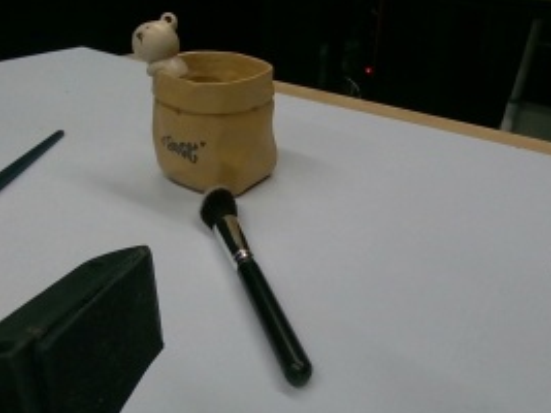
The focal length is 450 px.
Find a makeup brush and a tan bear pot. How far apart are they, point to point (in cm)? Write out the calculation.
Makeup brush: pixel (219, 215), depth ≈ 26.0 cm
Tan bear pot: pixel (213, 104), depth ≈ 26.3 cm
Offset across the image ≈ 6.6 cm
Depth offset = 26.3 - 26.0 = 0.3 cm
Straight-line distance = √(offset across the image² + depth offset²) = √(6.6² + 0.3²) = 6.6 cm
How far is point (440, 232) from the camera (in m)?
0.278
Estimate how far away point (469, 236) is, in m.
0.276
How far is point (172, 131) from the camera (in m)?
0.284
